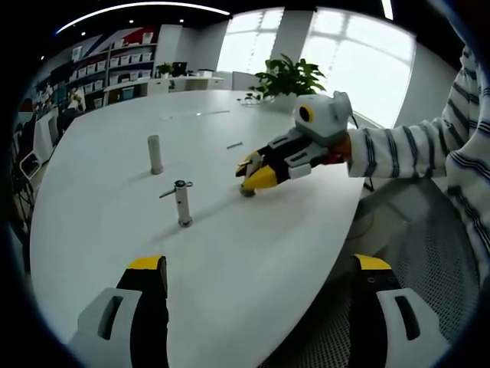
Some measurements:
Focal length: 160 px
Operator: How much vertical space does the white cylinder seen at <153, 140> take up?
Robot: 6.5 centimetres.
